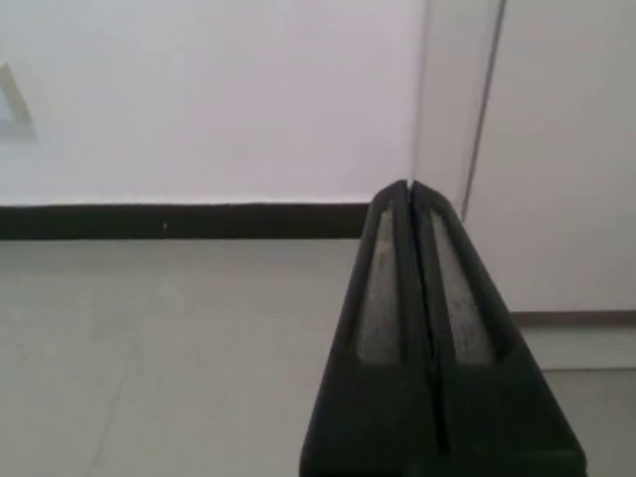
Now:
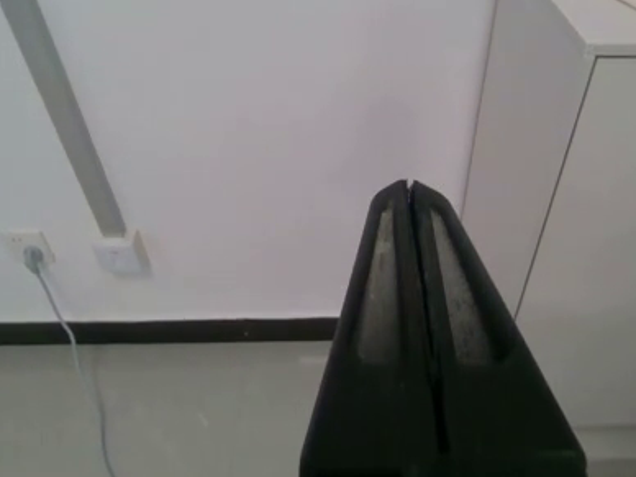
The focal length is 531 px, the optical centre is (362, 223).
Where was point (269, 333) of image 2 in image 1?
[190, 226]
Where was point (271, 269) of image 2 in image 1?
[183, 127]
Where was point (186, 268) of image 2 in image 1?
[73, 123]
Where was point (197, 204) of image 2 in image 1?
[75, 17]
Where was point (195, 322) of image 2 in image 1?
[95, 207]
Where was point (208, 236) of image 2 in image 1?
[96, 72]
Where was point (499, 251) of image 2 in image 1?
[458, 9]
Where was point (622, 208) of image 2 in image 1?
out of view
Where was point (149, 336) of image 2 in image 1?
[40, 229]
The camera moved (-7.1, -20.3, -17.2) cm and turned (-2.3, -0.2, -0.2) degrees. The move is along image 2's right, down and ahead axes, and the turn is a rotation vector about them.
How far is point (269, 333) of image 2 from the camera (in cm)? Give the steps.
In image 1: (190, 226)
Lens distortion: small
Without the rotation = (190, 226) rotated by (2.3, 0.2, 0.2) degrees = (192, 204)
Parallax in y = 204 - 333 = -129 px
Pixels from centre = 204 - 223 = -19 px
Depth = (focal length × move down - pixels from centre × move ahead) / parallax = (531 × (-20.3) - (-19) × (-17.2)) / (-129) = (-10779.3 - 326.8) / (-129) = -11106.1 / (-129) = 86.1 cm
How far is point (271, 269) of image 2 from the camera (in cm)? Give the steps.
In image 1: (183, 127)
Lens distortion: small
Without the rotation = (183, 127) rotated by (2.3, 0.2, 0.2) degrees = (184, 104)
Parallax in y = 104 - 269 = -165 px
Pixels from centre = 104 - 223 = -119 px
Depth = (focal length × move down - pixels from centre × move ahead) / parallax = (531 × (-20.3) - (-119) × (-17.2)) / (-165) = (-10779.3 - 2046.8) / (-165) = -12826.1 / (-165) = 77.7 cm
